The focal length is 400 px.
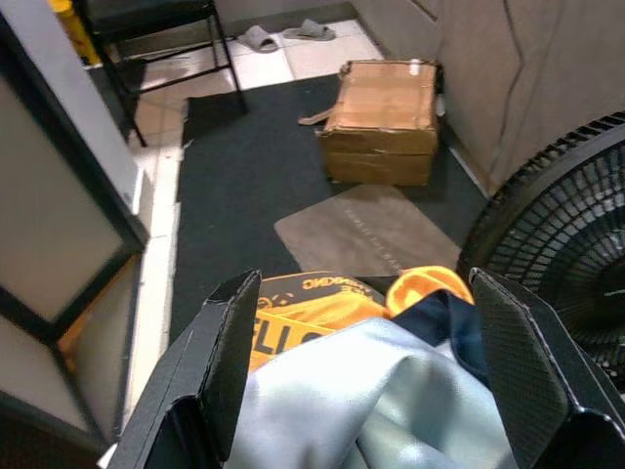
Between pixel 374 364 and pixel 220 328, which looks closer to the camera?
pixel 220 328

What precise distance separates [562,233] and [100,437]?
83.4 centimetres

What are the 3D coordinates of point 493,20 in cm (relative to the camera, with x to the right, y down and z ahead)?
(36.9, -44.9, 82.3)

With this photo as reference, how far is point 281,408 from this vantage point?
0.459 ft

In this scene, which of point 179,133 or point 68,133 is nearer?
point 68,133

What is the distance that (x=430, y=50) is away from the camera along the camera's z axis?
43.99 inches

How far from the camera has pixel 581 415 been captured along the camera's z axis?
0.210 feet

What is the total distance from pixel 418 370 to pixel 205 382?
0.099 m

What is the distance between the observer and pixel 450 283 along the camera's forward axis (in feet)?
0.935

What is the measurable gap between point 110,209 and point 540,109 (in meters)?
0.934

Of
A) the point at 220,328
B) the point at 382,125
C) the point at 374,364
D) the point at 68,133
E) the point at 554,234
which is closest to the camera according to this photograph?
the point at 220,328

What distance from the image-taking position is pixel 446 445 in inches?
5.44

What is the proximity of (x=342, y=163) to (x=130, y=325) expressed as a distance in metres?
0.638

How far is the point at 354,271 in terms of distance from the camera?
0.902 m

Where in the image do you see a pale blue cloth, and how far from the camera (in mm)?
(361,396), 137 mm

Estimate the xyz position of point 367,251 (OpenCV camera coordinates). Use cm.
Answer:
(12.0, 3.8, 93.1)

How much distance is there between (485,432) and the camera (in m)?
0.136

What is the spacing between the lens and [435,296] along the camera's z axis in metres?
0.204
